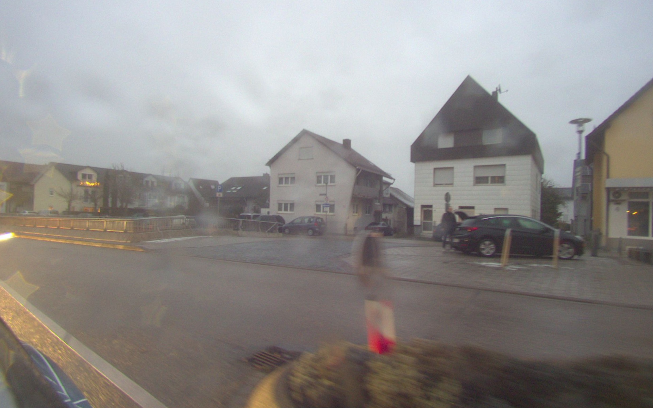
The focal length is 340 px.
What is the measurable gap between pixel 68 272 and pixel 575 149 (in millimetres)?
17717

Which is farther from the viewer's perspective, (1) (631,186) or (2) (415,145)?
(2) (415,145)

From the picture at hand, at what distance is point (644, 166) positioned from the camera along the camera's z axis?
64.3ft

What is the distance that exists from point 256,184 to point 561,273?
50501 mm

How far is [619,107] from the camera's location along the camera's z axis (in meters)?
20.0

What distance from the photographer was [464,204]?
26725 millimetres

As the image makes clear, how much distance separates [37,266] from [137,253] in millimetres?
3104

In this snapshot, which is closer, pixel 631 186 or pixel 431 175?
pixel 631 186

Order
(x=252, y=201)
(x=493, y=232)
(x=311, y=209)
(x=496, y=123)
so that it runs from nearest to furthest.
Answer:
1. (x=493, y=232)
2. (x=496, y=123)
3. (x=311, y=209)
4. (x=252, y=201)

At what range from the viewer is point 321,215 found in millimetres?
33097

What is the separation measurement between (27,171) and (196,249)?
76817mm

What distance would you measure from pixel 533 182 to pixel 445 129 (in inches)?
296

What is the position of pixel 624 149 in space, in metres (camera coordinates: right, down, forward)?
(18.00, -3.06, 20.14)

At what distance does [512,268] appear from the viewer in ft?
28.0

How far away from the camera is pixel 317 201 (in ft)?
110

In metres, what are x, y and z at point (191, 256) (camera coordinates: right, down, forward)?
(-4.14, 1.68, 10.83)

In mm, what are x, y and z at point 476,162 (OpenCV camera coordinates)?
(12028, -3023, 26311)

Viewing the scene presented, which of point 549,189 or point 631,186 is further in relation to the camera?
point 549,189

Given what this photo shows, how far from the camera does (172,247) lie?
13.4m

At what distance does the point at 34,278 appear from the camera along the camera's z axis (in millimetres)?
7613

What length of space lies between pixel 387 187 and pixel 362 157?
672cm

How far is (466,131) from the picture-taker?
26825 mm

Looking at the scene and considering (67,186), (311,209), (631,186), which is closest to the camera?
(631,186)
